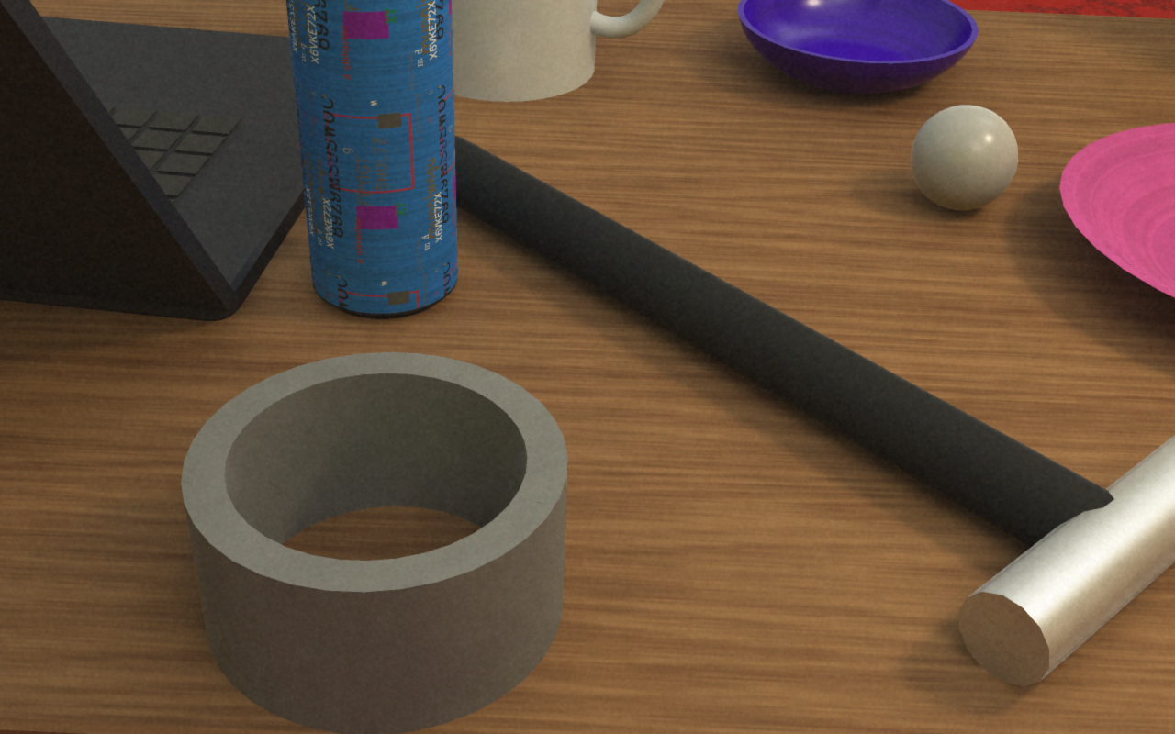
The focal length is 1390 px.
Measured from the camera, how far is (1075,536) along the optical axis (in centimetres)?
37.0

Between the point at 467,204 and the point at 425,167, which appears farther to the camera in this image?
the point at 467,204

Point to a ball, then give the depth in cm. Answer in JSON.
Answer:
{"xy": [964, 157], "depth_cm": 55.0}

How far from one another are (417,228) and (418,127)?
0.122 feet

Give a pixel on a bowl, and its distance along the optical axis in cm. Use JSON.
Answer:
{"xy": [859, 40], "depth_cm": 72.0}

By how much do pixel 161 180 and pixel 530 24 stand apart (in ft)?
0.608

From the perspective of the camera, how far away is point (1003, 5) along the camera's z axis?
2630 mm

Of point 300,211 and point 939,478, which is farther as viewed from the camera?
point 300,211

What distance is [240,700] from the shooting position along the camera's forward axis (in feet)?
1.142

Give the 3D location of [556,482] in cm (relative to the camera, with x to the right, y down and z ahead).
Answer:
(-0.8, 2.9, 34.8)

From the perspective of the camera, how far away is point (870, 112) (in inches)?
25.88

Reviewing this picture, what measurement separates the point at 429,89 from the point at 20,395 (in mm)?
166

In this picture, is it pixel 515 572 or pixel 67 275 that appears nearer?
pixel 515 572

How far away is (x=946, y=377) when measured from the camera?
47.7 centimetres

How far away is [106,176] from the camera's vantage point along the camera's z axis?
39.5 cm

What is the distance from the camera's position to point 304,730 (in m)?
0.341

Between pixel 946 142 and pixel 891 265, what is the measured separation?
5.8 cm

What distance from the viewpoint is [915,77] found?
64.6 cm

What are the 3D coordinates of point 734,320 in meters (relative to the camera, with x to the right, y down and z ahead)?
(0.049, -0.015, 0.459)
